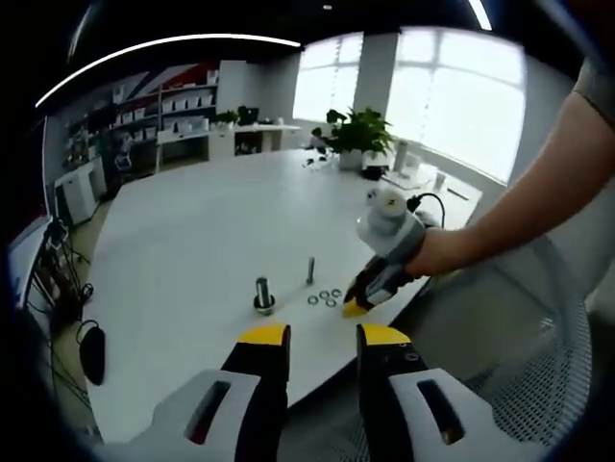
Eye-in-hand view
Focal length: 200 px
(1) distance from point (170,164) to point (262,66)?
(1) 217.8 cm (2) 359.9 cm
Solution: (2) 359.9 cm
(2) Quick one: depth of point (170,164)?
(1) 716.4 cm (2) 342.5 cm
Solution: (2) 342.5 cm
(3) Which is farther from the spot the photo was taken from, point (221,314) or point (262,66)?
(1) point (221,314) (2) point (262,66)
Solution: (2) point (262,66)
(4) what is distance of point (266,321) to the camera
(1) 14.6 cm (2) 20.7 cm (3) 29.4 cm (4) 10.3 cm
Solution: (3) 29.4 cm
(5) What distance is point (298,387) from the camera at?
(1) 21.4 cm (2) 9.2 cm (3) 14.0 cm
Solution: (1) 21.4 cm
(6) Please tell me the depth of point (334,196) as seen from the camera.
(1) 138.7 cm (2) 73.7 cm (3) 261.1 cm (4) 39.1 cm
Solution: (2) 73.7 cm
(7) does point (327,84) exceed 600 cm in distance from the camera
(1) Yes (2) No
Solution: (2) No
